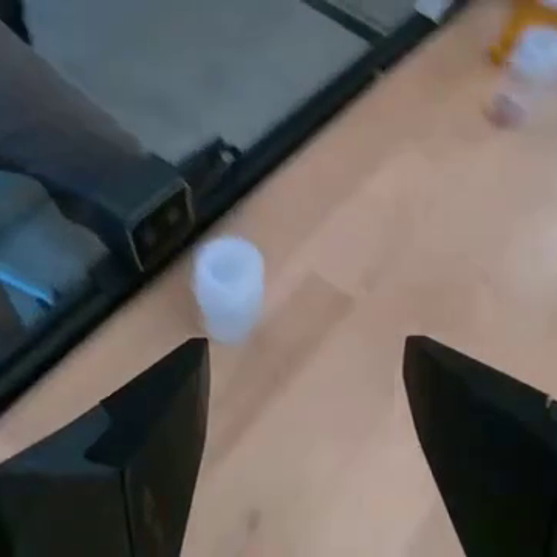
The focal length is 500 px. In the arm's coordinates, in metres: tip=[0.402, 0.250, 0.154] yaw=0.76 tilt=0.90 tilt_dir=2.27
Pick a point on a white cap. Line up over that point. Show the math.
White cap: pixel (540, 59)
Going straight down, the gripper lands at: (262, 478)
Offset right in the image ≈ 0.180 m
Offset up in the image ≈ 0.255 m
Image right, in the arm's axes = (cos(yaw), sin(yaw)) = (cos(0.76), sin(0.76)) = (0.725, 0.689)
Image up, in the arm's axes = (-sin(yaw), cos(yaw)) = (-0.689, 0.725)
Move = offset right · image right + offset up · image up = 0.180 · (0.725, 0.689) + 0.255 · (-0.689, 0.725) = (-0.045, 0.309) m
Goal = tip + move = (0.402, 0.250) + (-0.045, 0.309) = (0.357, 0.559) m
Distance to move = √((-0.045)² + 0.309²) = 0.312 m
Already lined up (within 0.02 m)? 0.312 ≥ 0.02, so no
